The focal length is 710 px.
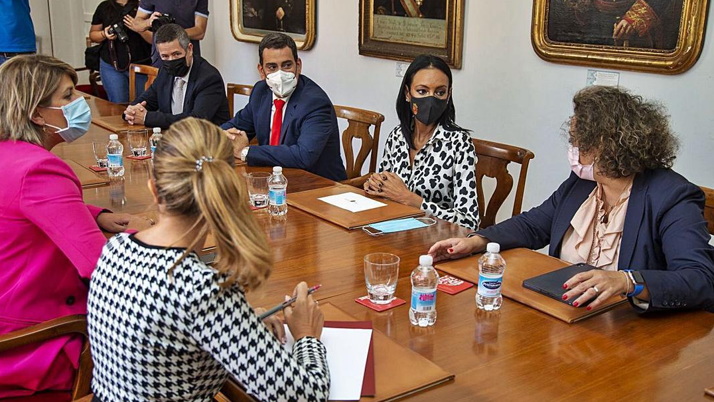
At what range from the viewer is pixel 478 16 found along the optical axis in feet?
14.1

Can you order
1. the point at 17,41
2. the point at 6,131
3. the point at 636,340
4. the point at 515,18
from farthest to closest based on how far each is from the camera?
the point at 17,41 > the point at 515,18 > the point at 6,131 > the point at 636,340

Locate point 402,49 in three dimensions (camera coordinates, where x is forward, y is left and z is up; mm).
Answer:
(4797, -307, 1023)

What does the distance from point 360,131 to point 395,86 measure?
1.35 m

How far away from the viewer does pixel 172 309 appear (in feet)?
3.99

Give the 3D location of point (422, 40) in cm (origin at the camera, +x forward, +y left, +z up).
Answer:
(468, -43, 106)

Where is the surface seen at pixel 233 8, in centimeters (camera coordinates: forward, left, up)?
(649, 112, 175)

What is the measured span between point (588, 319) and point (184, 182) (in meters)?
1.01

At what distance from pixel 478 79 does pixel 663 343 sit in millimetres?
2995

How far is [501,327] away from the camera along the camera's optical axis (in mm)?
1636

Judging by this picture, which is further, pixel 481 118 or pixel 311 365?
pixel 481 118

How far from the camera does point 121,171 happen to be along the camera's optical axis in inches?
115

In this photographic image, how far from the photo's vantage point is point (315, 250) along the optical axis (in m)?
2.12

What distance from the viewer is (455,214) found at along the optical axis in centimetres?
277

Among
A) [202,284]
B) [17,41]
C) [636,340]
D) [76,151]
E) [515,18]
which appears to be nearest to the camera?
[202,284]

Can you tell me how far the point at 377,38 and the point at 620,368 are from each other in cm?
387

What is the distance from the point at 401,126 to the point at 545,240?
0.96 meters

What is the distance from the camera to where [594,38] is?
3.67m

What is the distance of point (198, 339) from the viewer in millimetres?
1228

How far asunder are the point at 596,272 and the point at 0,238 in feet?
4.93

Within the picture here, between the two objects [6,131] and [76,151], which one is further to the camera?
[76,151]

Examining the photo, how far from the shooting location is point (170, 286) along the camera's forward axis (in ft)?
4.01

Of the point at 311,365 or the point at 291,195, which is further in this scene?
the point at 291,195
